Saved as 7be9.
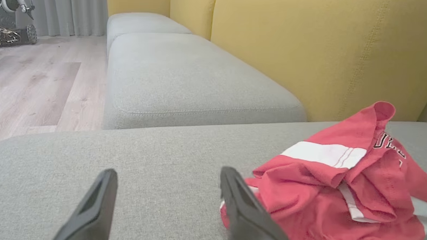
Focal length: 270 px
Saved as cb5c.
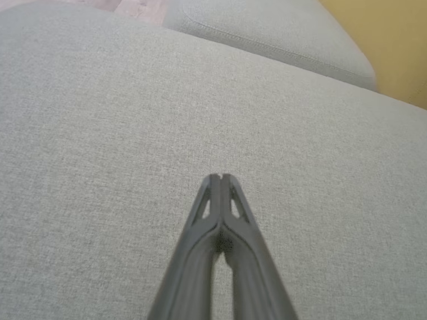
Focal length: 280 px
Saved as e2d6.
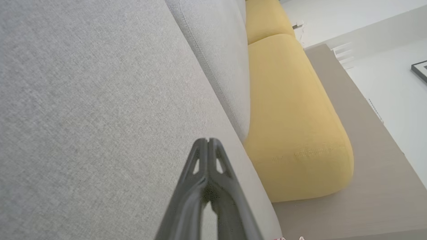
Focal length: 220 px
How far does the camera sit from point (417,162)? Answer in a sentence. The depth is 1.11 m.
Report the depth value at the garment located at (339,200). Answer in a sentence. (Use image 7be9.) The depth is 0.29 m.
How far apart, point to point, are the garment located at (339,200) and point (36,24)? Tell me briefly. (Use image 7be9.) ~3.90 m
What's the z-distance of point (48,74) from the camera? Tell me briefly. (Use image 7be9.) Around 1.84 m.
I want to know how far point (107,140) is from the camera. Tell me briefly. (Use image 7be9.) Somewhere near 0.43 m.
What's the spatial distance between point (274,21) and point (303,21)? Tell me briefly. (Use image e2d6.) Close to 0.75 m.
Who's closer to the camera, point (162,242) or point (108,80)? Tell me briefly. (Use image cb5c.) Point (162,242), it seems.
